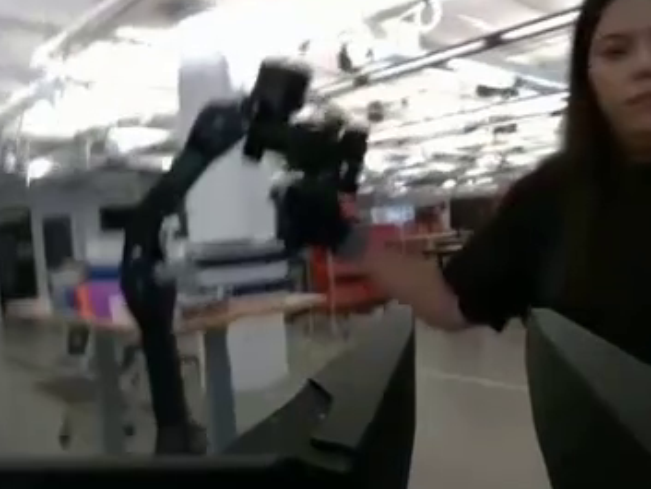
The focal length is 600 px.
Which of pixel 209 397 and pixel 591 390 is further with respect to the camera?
pixel 209 397

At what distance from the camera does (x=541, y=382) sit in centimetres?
9.1

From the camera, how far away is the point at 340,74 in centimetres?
487.9

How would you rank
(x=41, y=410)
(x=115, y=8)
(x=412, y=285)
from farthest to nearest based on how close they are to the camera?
(x=115, y=8) → (x=41, y=410) → (x=412, y=285)

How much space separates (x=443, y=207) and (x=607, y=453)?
4.92 metres

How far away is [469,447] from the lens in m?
3.40

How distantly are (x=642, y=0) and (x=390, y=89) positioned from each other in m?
4.42

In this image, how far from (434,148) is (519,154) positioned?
2.362 feet

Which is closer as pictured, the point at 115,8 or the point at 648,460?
the point at 648,460

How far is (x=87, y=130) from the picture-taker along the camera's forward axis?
177.40 inches

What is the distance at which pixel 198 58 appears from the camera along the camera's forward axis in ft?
14.51

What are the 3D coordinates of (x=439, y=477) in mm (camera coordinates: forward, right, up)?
(3123, 609, -1227)

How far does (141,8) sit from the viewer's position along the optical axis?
4369 mm

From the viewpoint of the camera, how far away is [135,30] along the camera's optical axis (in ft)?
15.09

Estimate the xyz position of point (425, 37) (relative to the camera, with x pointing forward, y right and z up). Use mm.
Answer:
(4727, 810, 1672)

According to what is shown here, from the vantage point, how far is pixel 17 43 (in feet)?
15.01

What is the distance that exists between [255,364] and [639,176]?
2893mm

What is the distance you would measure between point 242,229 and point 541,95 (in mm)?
2972

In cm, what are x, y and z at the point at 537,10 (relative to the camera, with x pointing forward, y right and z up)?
(431.8, 161.4, 179.0)

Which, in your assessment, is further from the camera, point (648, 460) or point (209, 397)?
point (209, 397)

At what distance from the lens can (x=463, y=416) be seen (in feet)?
12.73

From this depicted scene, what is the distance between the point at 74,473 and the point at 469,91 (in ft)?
16.95

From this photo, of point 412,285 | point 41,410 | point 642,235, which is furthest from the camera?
point 41,410
